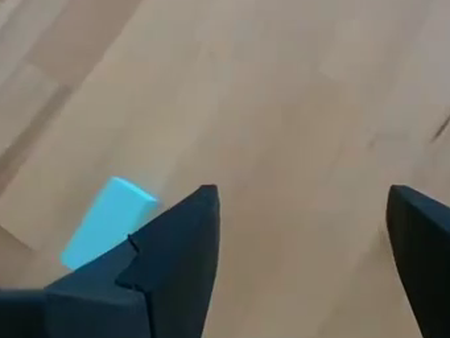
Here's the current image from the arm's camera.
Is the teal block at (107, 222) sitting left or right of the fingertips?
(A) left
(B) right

A

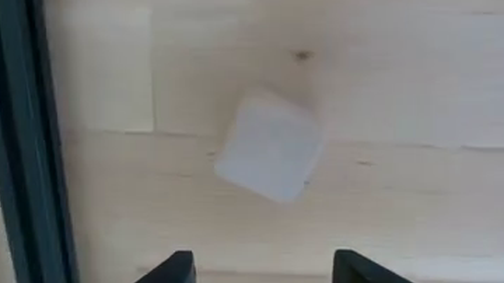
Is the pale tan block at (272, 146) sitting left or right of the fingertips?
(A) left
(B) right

B

